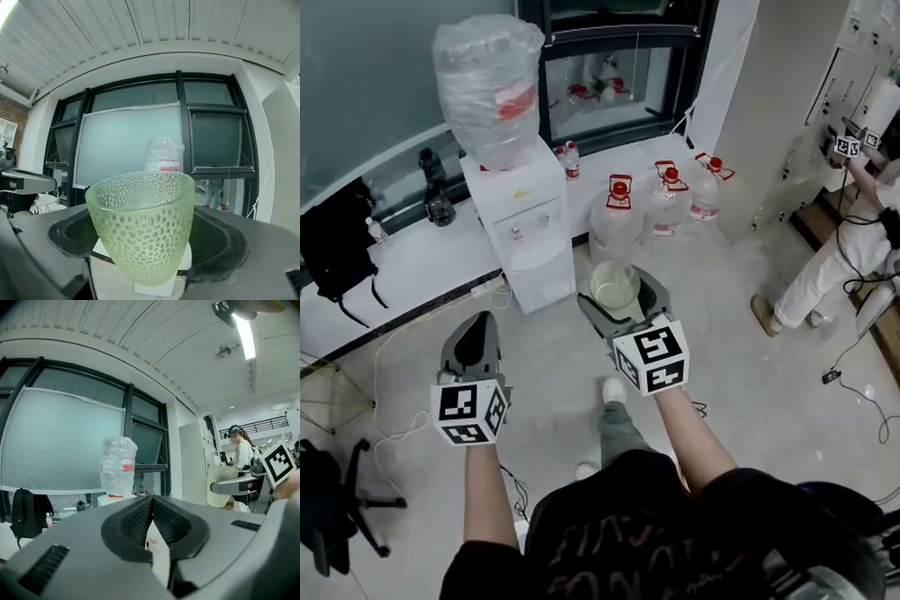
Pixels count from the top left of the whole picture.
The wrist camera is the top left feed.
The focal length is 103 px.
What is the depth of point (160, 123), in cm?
133.3
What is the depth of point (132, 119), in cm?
143.0
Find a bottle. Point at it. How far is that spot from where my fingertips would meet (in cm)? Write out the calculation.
Where the fingertips would meet: pixel (137, 204), depth: about 10.7 cm
Bottle: pixel (164, 154), depth: about 63.4 cm
Forward = object depth - fingertip depth = 63.4 - 10.7 = 52.7 cm
Right of the fingertips: about 13.3 cm
Down from the fingertips: about -6.8 cm
Total distance = sqrt(forward^2 + right^2 + down^2) = sqrt(52.7^2 + 13.3^2 + (-6.8)^2) = 54.8 cm
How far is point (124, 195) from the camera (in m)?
0.10
